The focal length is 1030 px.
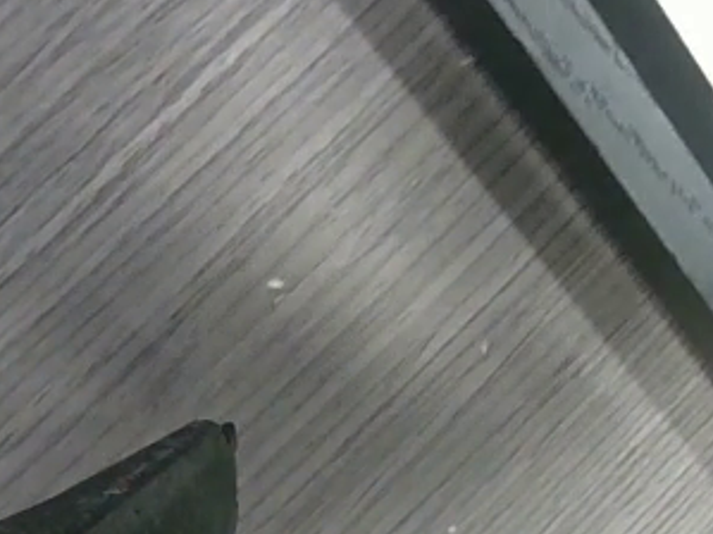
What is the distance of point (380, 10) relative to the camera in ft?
0.501

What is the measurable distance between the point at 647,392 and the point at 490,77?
2.44 inches

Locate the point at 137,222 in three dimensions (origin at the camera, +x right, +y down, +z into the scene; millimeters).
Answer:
(-30, -6, 153)

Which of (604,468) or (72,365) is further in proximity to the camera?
(604,468)

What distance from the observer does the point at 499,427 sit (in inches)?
6.75

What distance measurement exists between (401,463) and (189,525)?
4.6 cm

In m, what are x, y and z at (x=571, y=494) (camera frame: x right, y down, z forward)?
(0.038, 0.040, 0.177)

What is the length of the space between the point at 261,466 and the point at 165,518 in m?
0.041

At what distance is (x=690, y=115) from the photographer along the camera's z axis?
0.538 ft

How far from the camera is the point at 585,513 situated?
0.587ft

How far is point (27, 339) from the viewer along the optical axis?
0.153 m

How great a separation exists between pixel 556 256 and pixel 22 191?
0.080m

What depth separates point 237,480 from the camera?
6.18 inches

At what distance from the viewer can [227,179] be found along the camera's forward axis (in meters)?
0.154

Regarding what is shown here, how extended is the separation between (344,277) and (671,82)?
0.061 m

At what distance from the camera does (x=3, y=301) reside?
0.152 meters

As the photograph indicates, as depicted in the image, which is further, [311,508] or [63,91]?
[311,508]

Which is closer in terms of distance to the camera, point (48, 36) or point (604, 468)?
point (48, 36)

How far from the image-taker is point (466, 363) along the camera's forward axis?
0.168m

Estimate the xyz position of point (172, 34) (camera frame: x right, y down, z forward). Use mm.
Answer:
(-24, -31, 148)

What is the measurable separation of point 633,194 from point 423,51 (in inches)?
1.62
